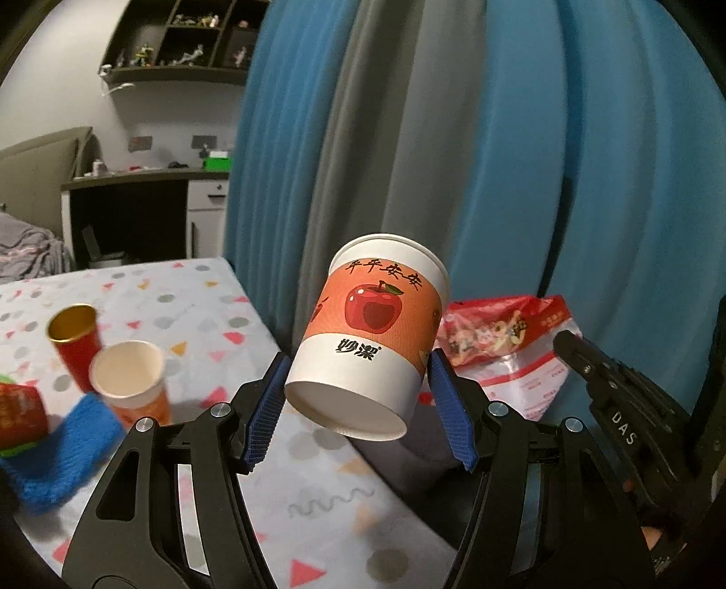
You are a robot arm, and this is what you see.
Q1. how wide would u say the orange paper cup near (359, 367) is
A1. 4.9 centimeters.

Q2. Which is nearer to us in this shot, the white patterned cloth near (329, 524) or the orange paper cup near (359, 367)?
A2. The orange paper cup.

